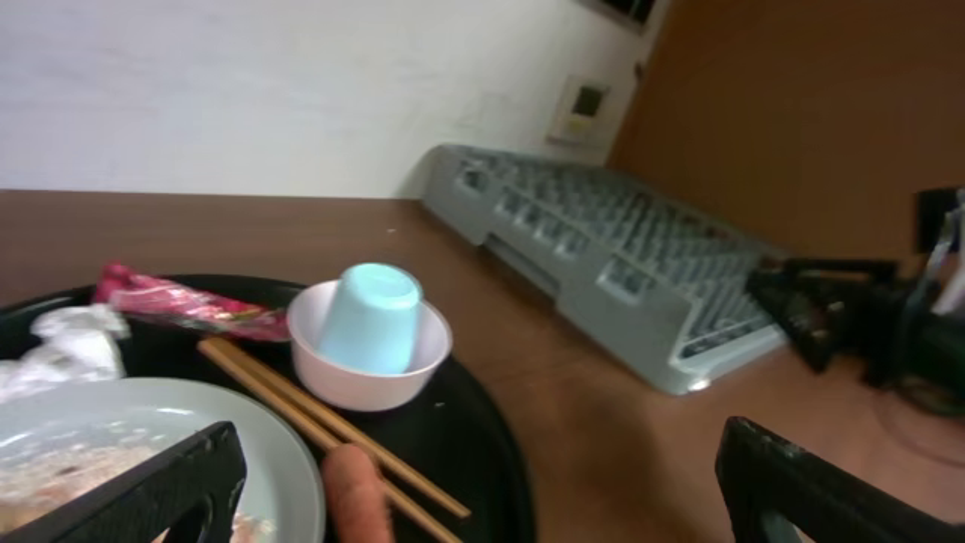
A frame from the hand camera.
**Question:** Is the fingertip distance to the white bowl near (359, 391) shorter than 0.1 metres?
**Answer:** no

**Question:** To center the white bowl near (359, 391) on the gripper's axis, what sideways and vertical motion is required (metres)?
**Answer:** 0.085 metres left / 0.148 metres down

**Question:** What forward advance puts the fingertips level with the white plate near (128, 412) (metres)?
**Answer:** 0.148 metres

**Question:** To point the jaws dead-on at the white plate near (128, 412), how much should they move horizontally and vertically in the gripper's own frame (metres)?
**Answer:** 0.208 metres left / 0.127 metres down

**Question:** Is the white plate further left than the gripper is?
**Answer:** yes

